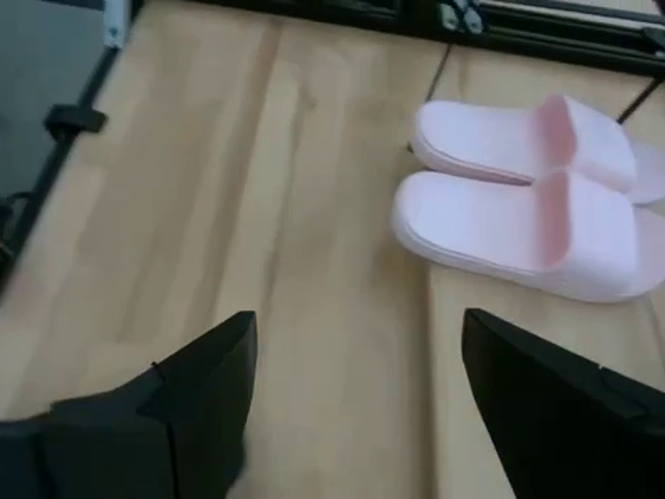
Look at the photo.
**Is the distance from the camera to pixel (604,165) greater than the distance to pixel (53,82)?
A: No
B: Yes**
A

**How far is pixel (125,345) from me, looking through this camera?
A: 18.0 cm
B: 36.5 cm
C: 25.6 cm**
B

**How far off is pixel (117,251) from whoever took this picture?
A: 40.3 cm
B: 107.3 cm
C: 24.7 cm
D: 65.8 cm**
A

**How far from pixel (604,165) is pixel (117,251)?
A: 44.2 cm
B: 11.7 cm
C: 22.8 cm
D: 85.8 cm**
A

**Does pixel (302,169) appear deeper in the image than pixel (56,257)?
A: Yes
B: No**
A

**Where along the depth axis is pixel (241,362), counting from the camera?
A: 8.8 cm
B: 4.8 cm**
A

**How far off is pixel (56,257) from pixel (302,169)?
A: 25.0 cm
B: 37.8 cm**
A

